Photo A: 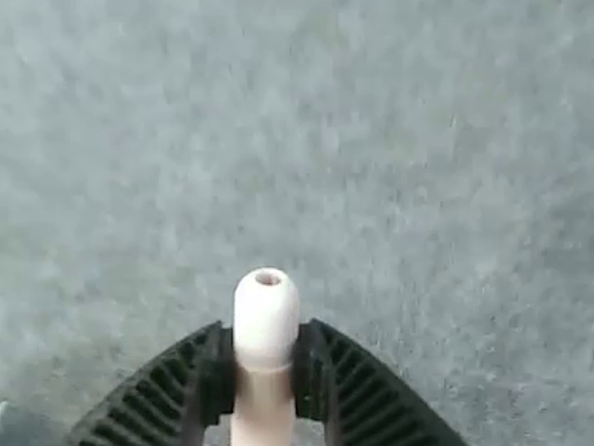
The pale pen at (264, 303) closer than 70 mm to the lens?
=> no
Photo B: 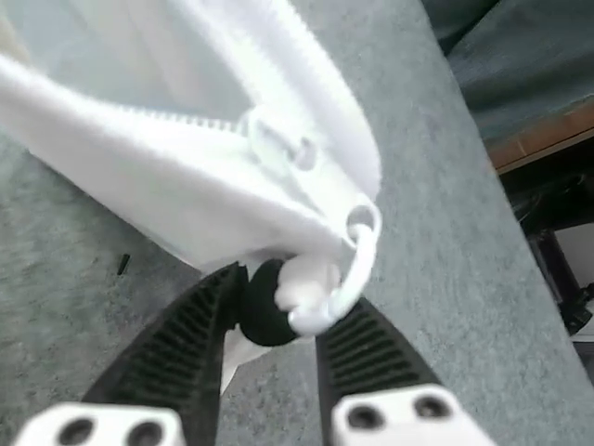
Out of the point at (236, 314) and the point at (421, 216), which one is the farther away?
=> point at (421, 216)
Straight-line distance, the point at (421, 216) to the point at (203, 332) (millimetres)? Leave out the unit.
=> 294
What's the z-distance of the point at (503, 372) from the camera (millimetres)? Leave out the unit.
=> 355
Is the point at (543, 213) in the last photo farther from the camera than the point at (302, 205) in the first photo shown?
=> yes
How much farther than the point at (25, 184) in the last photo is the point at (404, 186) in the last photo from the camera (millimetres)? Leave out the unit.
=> 131
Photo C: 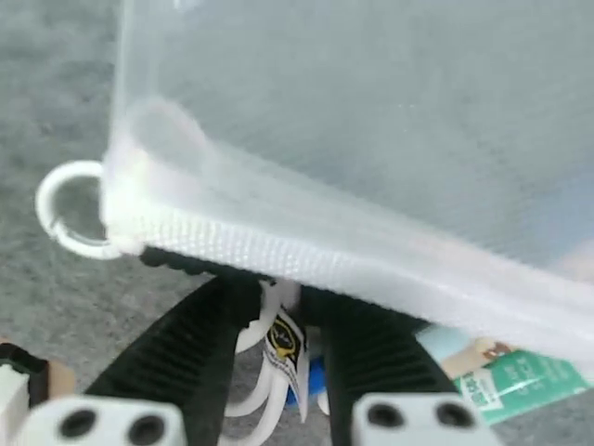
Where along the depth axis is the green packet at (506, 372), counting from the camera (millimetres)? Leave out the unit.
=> 129
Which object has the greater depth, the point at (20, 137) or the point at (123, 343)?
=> point at (123, 343)
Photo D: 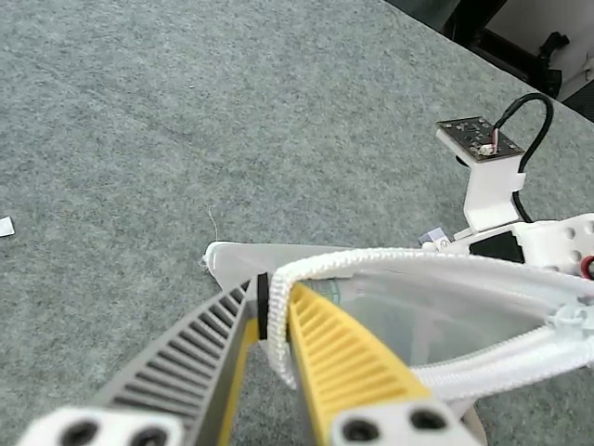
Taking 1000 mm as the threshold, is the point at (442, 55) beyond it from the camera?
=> no
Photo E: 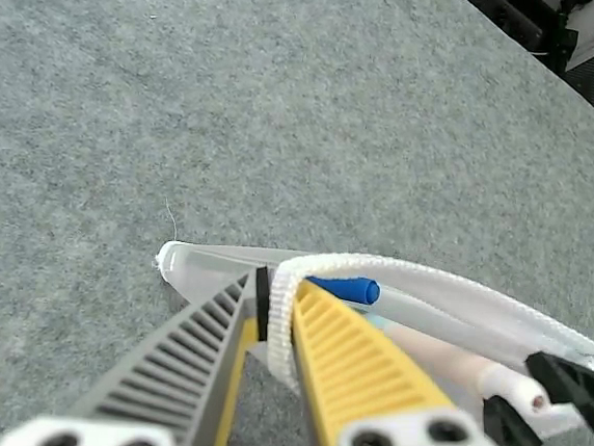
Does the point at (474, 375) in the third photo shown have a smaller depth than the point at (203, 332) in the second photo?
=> no
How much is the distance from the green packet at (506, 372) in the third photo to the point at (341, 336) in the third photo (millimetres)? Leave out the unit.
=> 63
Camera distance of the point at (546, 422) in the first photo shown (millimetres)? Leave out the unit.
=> 221
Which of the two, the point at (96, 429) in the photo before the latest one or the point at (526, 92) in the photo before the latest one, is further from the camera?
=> point at (526, 92) in the photo before the latest one
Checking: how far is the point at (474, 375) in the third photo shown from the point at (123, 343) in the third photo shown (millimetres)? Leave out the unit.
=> 123
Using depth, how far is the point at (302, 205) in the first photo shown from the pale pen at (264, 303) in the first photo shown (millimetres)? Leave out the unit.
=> 125
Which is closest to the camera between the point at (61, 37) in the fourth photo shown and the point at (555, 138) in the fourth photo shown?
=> point at (61, 37) in the fourth photo shown
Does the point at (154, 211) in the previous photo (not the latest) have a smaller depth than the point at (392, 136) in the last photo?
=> yes
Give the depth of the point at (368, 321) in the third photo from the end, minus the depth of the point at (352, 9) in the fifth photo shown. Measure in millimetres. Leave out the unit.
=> -323
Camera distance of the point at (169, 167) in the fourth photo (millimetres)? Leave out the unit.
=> 322
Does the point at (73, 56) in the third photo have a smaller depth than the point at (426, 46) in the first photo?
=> yes
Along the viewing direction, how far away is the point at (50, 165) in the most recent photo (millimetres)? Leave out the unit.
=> 285
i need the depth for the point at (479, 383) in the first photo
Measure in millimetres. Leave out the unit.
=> 228
